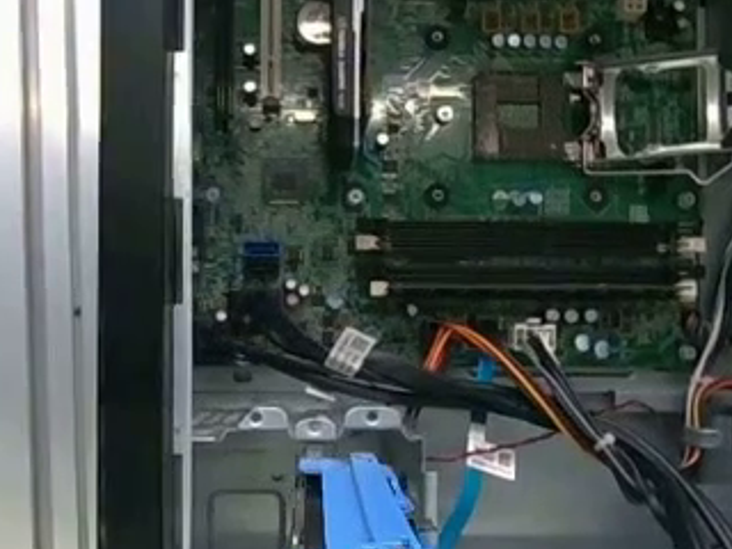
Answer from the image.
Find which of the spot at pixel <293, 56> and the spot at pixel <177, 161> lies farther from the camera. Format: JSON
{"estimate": "spot at pixel <293, 56>"}
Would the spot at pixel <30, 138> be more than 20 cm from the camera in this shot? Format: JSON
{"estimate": true}
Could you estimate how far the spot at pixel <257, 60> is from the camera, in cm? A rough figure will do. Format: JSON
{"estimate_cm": 43}
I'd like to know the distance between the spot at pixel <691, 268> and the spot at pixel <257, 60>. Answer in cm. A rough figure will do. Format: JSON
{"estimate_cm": 22}
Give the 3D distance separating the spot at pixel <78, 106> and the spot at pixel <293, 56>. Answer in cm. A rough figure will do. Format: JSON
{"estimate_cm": 11}
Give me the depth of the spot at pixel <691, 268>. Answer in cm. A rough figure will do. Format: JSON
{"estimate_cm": 42}
